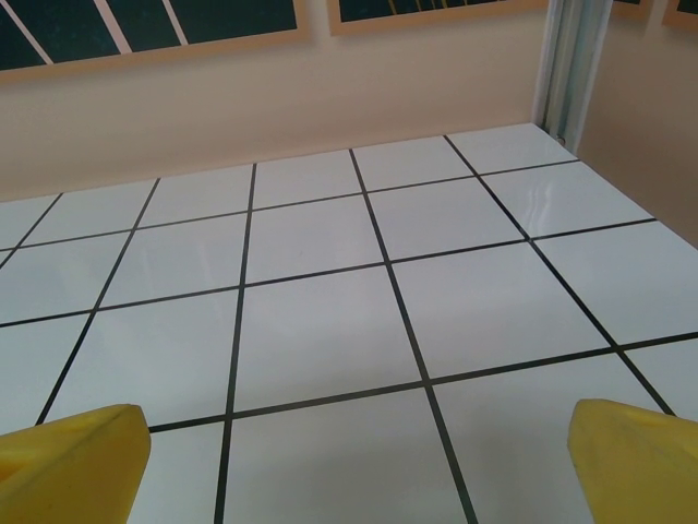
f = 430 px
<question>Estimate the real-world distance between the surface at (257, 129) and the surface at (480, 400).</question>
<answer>0.369 metres.</answer>
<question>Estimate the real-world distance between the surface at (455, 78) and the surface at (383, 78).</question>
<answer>0.079 metres.</answer>
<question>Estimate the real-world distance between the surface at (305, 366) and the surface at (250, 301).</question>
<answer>0.069 metres.</answer>
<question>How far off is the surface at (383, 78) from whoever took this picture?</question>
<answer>0.449 metres.</answer>
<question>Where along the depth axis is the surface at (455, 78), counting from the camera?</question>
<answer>0.459 metres.</answer>
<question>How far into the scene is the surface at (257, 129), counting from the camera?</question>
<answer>0.463 metres.</answer>
